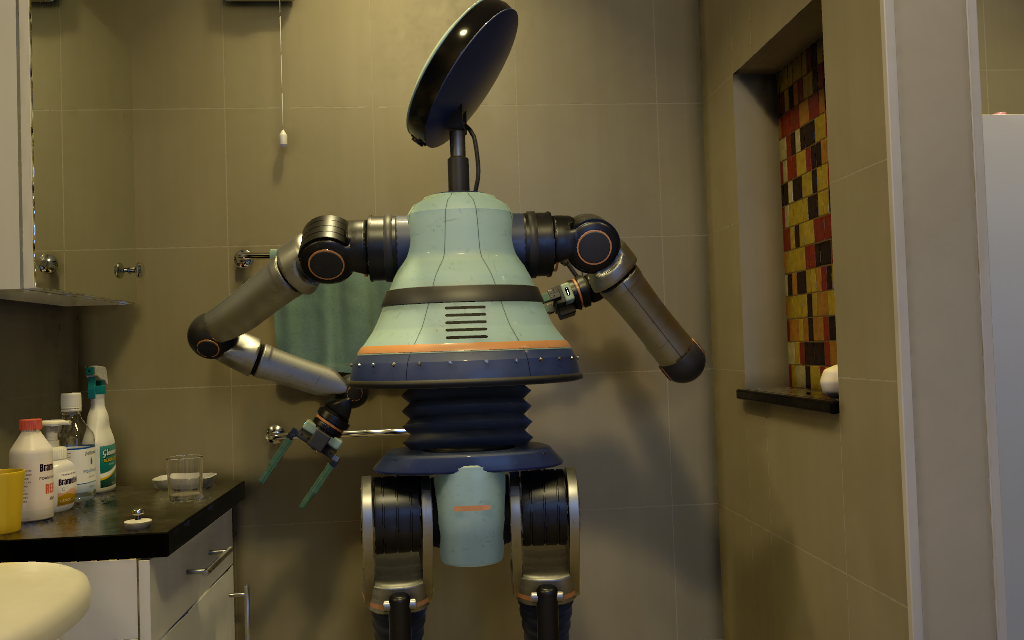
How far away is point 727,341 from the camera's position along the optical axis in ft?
6.622

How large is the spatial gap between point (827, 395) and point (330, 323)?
1044 millimetres

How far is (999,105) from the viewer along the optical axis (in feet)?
6.427

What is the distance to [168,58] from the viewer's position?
6.742 ft

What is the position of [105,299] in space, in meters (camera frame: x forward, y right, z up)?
(1.790, -0.807, 0.041)

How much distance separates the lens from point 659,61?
214.8 centimetres

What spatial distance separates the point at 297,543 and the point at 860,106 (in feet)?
4.839

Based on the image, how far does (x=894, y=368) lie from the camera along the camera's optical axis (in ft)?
4.204

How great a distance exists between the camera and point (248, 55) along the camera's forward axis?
2.070m

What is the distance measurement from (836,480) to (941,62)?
26.19 inches

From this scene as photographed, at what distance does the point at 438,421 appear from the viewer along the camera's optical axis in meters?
1.447

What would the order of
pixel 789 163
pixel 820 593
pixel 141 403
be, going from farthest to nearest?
pixel 141 403 > pixel 789 163 > pixel 820 593

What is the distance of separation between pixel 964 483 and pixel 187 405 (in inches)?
61.74

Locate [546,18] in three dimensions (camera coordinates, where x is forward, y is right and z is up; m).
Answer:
(2.129, 0.081, 0.712)

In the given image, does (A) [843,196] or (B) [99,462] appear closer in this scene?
(A) [843,196]

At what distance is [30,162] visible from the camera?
147.2cm

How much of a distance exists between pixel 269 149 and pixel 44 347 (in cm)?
64.0

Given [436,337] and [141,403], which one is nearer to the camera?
[436,337]

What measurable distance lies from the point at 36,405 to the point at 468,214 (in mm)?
988

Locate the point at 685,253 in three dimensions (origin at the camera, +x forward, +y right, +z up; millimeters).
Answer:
(2137, 411, 158)

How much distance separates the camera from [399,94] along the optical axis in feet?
6.873

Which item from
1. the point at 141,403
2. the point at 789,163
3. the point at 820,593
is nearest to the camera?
the point at 820,593

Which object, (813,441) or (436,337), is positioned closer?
(436,337)
